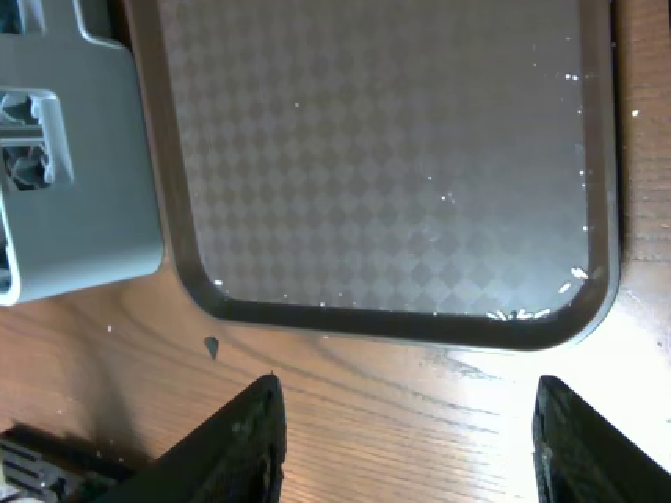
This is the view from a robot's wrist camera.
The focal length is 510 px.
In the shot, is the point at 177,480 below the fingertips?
Yes.
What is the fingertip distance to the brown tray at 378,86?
Estimated at 8.5 inches.
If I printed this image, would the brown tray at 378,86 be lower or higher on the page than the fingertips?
In the image, the brown tray at 378,86 appears higher than the fingertips.
